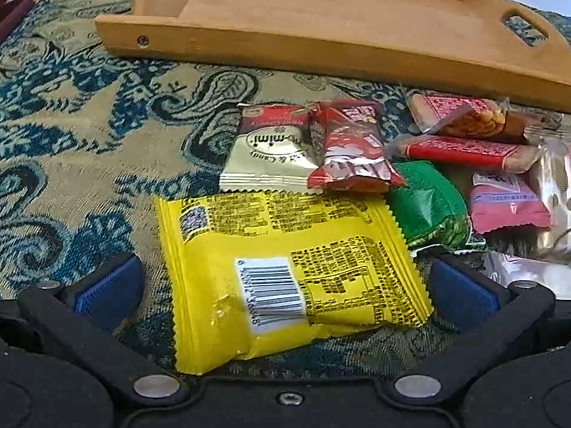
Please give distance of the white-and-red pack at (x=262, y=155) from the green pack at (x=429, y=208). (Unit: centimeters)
7.2
